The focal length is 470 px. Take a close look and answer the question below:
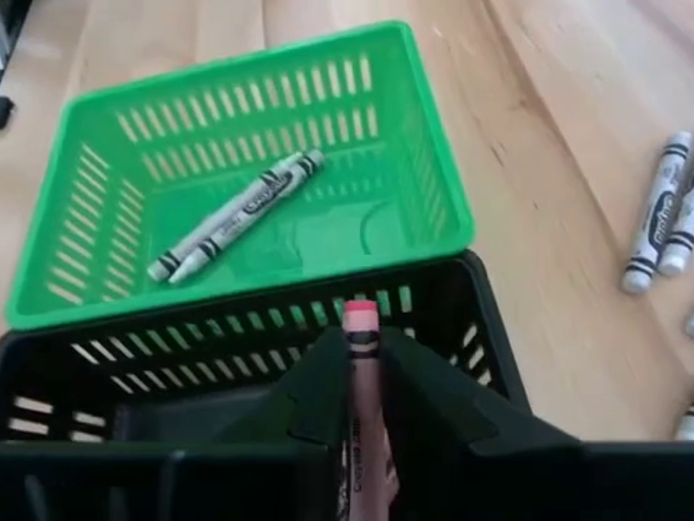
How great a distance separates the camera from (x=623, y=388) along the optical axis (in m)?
0.163

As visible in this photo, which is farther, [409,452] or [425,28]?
[425,28]

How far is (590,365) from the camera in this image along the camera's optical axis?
168mm

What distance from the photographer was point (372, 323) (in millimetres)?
107

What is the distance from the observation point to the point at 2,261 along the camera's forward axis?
0.768 ft

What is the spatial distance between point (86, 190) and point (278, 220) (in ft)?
0.273

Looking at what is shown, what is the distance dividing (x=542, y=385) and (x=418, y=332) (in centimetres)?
4.8

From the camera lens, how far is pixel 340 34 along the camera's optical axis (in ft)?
0.637

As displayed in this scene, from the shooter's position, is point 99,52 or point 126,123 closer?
point 126,123

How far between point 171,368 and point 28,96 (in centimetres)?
25.7

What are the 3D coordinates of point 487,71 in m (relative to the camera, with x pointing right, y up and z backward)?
(0.074, 0.100, -0.252)

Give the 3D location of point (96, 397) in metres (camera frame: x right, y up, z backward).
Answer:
(-0.092, -0.050, -0.167)

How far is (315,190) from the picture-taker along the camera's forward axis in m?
0.225

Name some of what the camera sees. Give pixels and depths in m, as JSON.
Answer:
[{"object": "green tray", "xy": [123, 172], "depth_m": 0.219}, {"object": "grey crayon", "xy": [234, 222], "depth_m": 0.212}, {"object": "black tray", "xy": [224, 361], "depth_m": 0.165}]

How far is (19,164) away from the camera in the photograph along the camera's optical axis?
0.272 m

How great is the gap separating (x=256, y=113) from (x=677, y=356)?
0.193 meters

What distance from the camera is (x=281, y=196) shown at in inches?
8.66

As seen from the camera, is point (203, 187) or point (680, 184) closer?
point (680, 184)
